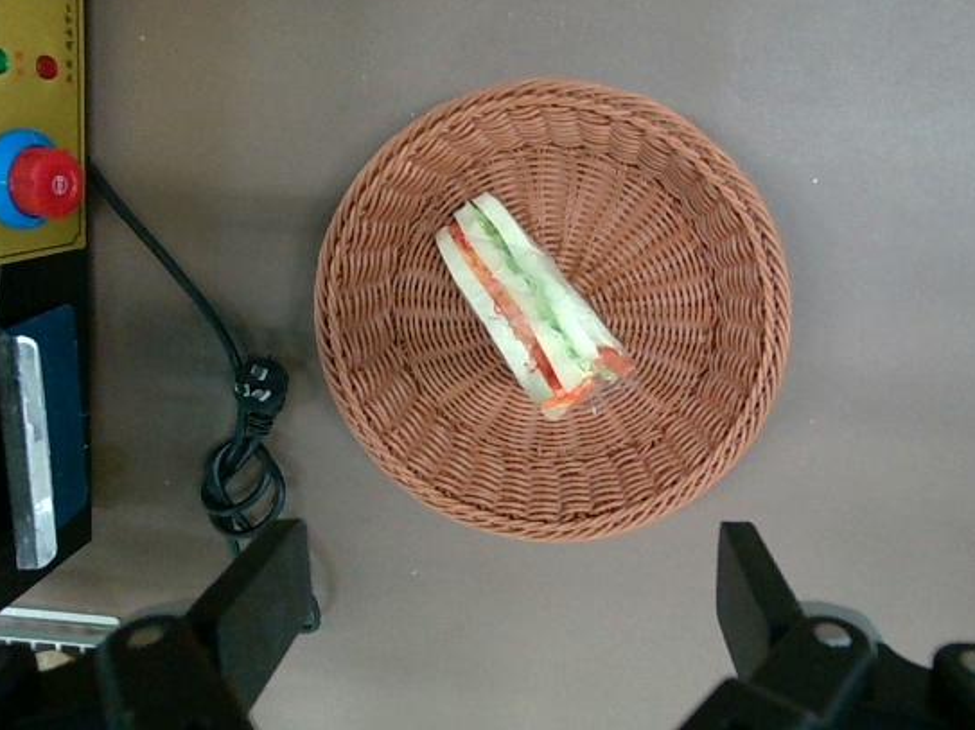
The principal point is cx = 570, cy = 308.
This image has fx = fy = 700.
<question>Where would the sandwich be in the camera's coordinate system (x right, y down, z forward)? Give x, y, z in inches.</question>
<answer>(-0.2, 0.9, 14.4)</answer>
